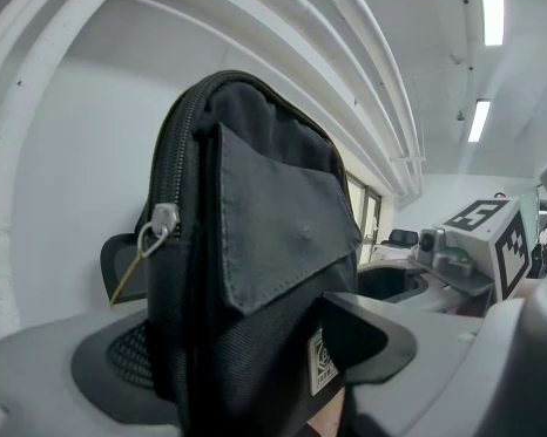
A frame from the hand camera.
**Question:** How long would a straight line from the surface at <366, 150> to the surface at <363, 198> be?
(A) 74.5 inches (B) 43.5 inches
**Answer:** (B) 43.5 inches

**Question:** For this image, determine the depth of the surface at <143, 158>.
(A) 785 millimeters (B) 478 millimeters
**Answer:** (B) 478 millimeters

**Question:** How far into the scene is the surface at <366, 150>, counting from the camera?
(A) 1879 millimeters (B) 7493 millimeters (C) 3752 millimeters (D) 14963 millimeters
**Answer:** (A) 1879 millimeters

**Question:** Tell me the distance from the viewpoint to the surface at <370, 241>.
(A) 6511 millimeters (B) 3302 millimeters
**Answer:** (B) 3302 millimeters

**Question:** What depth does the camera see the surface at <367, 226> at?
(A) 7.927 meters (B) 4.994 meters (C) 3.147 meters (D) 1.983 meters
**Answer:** (C) 3.147 meters

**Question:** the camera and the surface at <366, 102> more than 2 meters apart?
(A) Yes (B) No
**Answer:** (B) No

